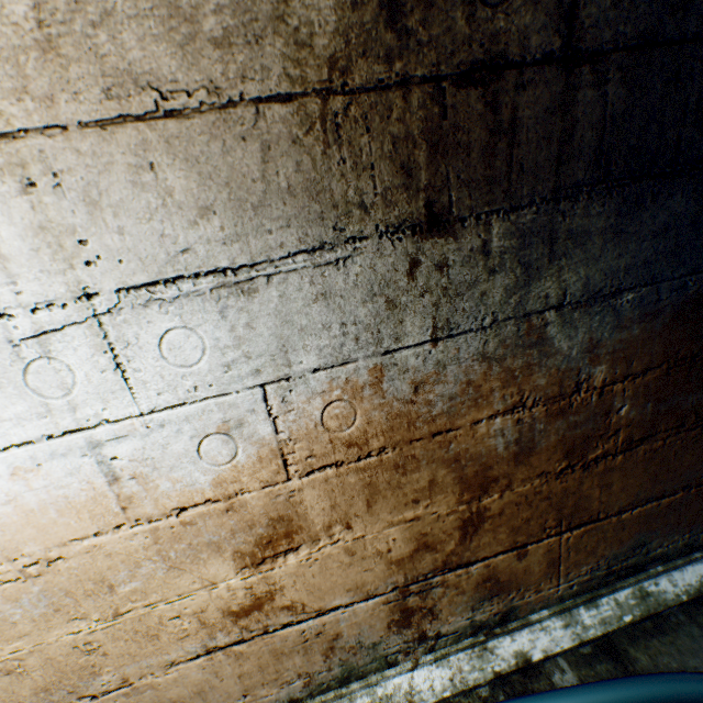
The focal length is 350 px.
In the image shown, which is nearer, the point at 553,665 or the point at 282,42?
the point at 282,42

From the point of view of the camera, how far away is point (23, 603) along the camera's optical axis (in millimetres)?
1065

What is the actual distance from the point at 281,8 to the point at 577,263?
102 centimetres

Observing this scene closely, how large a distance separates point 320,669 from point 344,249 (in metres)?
1.64

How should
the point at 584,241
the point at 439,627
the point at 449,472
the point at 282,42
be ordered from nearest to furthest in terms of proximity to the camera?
the point at 282,42, the point at 584,241, the point at 449,472, the point at 439,627

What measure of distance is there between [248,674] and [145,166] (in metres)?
1.76

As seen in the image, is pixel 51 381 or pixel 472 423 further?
pixel 472 423

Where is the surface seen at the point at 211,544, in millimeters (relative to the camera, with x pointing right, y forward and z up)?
(-454, 1139, -624)

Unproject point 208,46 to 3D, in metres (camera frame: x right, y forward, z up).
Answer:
(-0.30, 0.72, 0.63)

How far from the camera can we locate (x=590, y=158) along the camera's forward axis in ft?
3.29

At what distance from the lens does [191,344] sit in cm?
93

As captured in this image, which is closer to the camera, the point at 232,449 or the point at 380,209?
the point at 380,209

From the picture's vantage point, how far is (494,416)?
1.22 m

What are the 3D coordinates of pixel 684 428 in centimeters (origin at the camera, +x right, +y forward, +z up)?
(136, 144, -32)

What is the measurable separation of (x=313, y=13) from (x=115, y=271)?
2.36 ft

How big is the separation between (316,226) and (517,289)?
2.10ft

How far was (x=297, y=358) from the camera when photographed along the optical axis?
1.01m

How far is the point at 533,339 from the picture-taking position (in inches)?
45.4

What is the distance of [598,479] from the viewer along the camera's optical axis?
1424 mm

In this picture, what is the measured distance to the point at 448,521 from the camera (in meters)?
1.32

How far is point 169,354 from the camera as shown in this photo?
931 mm

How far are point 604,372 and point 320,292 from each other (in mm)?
1063

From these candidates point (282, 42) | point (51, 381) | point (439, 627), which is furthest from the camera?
point (439, 627)
